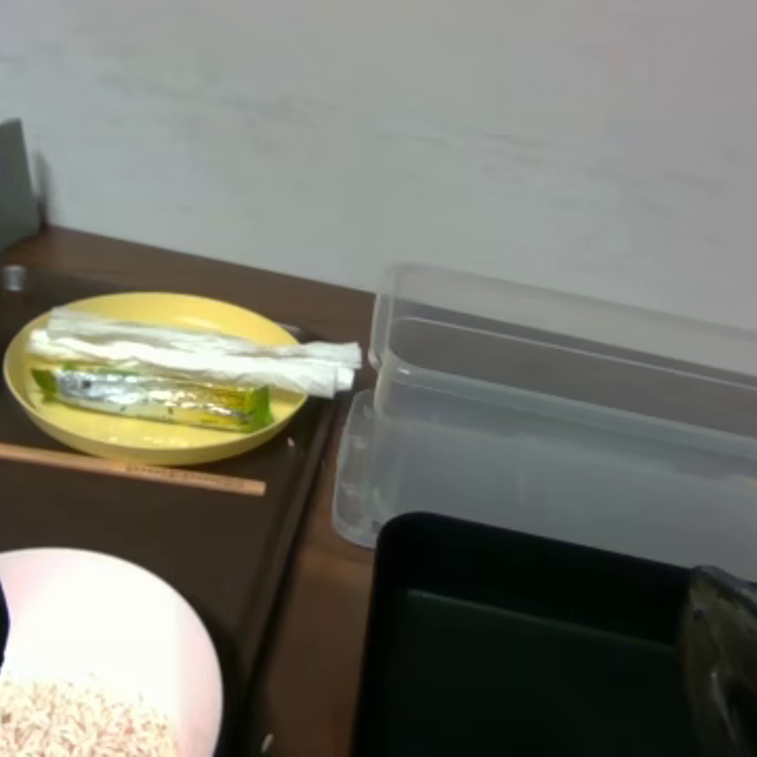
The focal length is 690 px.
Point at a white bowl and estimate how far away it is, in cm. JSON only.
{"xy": [108, 627], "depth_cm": 26.1}
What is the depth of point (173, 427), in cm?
39.2
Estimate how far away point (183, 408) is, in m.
0.388
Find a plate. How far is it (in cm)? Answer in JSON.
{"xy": [135, 440], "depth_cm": 37.8}
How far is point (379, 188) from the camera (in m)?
0.566
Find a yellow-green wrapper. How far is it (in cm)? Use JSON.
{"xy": [135, 396], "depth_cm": 37.9}
